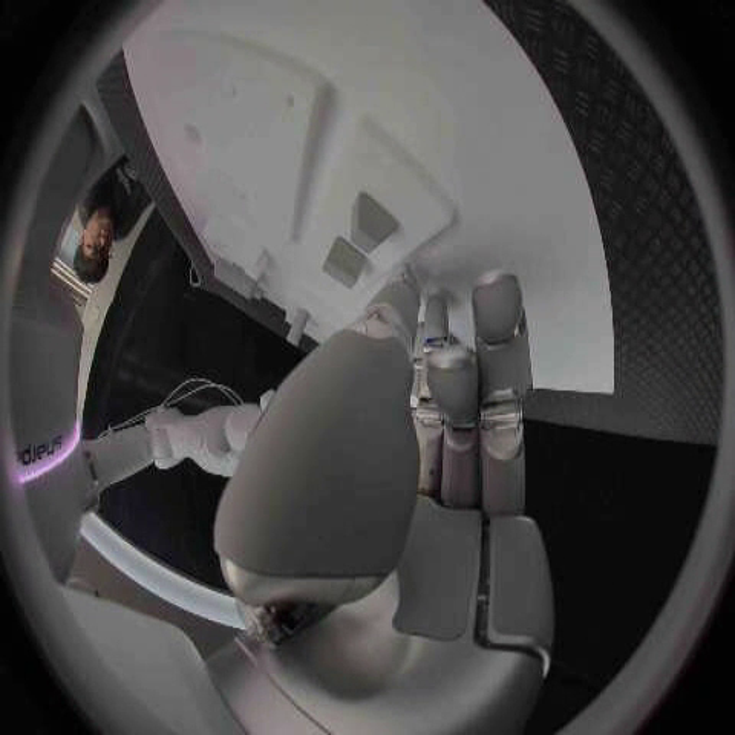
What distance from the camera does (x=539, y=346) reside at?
117mm

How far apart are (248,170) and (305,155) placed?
4.7cm

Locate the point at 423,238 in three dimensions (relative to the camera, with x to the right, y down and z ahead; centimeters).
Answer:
(2.5, -4.9, 8.8)

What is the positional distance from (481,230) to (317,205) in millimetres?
92

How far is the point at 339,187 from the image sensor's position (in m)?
0.088

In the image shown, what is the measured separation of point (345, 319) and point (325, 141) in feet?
0.523

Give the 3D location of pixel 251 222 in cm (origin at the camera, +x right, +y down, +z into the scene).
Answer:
(-9.6, -9.4, 13.5)

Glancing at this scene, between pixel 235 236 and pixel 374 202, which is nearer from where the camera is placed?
pixel 374 202

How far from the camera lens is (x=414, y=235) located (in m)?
0.090

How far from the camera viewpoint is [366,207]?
0.265ft

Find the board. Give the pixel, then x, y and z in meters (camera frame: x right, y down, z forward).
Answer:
(519, 184), at (0.056, -0.054, 0.052)

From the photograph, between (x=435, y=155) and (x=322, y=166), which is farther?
(x=322, y=166)

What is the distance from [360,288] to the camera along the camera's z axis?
6.29 inches

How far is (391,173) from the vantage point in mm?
69

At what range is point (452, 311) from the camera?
0.455ft

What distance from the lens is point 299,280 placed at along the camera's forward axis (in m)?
0.202

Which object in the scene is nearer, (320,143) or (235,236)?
(320,143)

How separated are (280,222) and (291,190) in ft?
0.117
